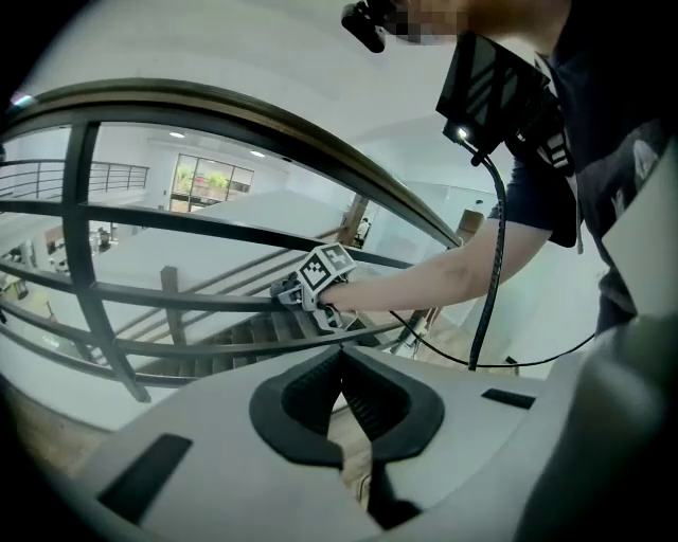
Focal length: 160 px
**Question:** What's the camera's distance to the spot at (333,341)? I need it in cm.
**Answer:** The camera is 59.1 centimetres from the spot at (333,341).

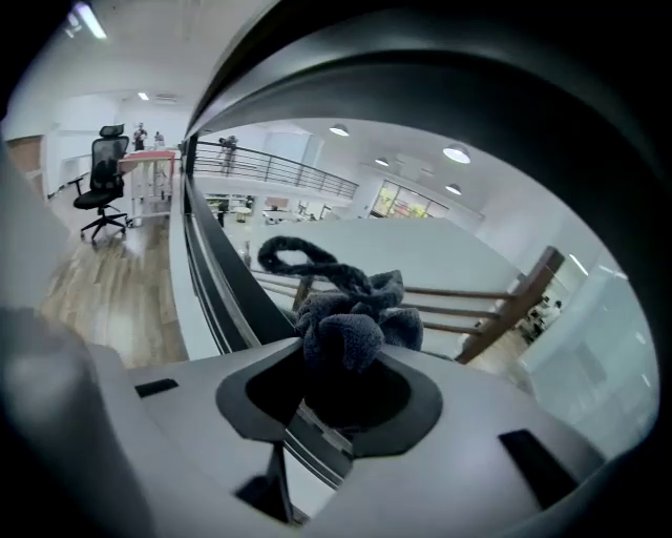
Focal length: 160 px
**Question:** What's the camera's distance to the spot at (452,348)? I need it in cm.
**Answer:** The camera is 117.8 centimetres from the spot at (452,348).

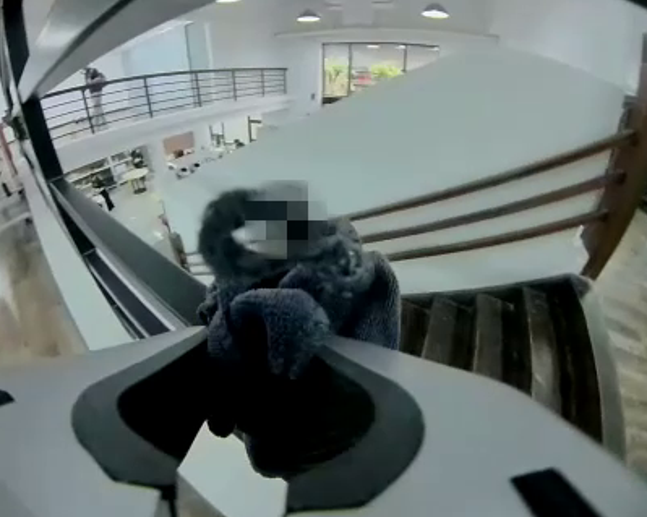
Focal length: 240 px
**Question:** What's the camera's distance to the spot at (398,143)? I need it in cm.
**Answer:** The camera is 134.8 centimetres from the spot at (398,143).

